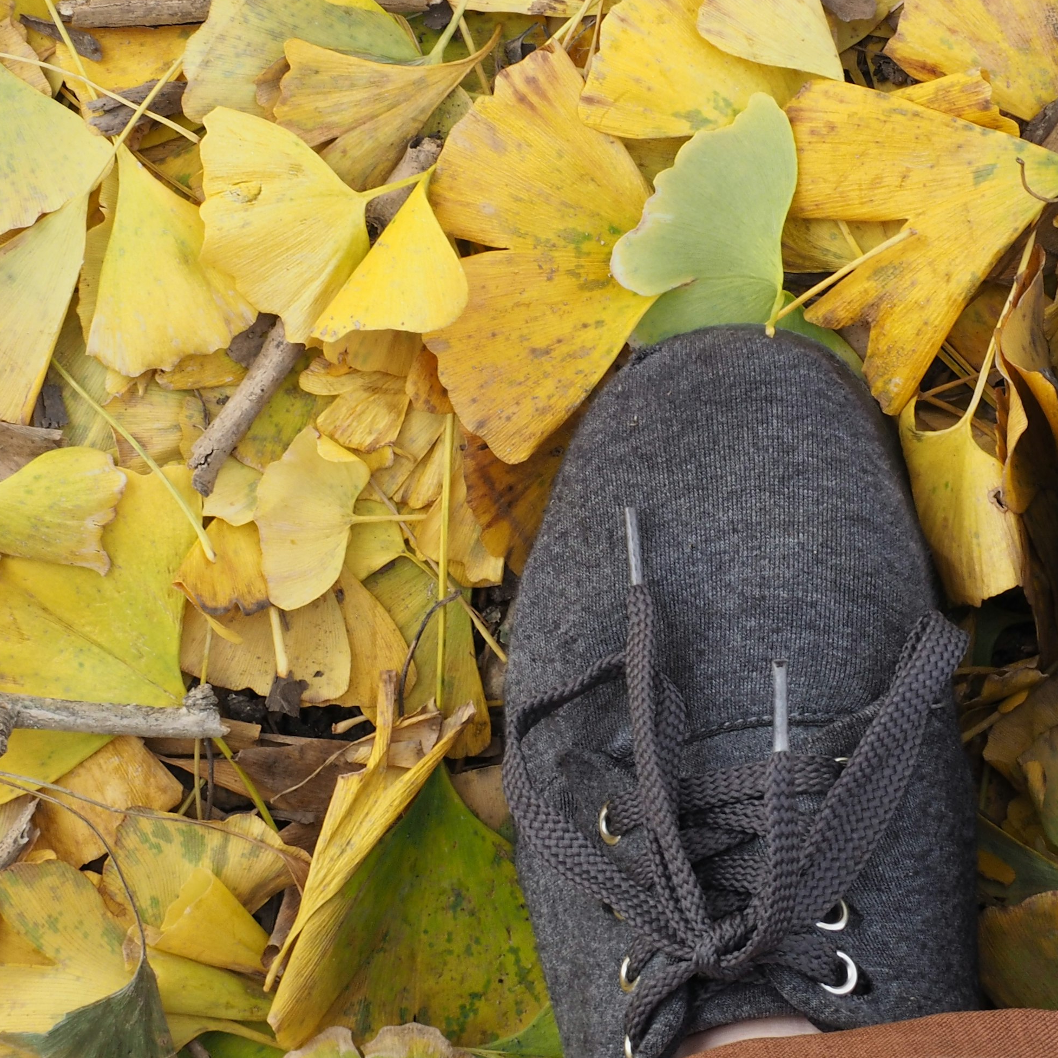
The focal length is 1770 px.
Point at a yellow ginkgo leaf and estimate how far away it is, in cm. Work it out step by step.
Pixel: (536, 254)
Endpoints: (524, 458), (544, 51)
Size in the image = sqrt((544 - 524)**2 + (458 - 51)**2) = 407 px
Physical size ~ 8.2 cm
Depth = focal length * physical size / size in the image = 1770 * 8.2 / 407 = 35.7 cm
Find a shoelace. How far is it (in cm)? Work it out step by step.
Pixel: (725, 828)
Endpoints: (613, 911), (966, 641)
Size in the image = sqrt((966 - 613)**2 + (911 - 641)**2) = 444 px
Physical size ~ 8.4 cm
Depth = focal length * physical size / size in the image = 1770 * 8.4 / 444 = 33.5 cm
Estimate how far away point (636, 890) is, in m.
0.331
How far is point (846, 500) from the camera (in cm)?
36.4
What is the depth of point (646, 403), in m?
0.373
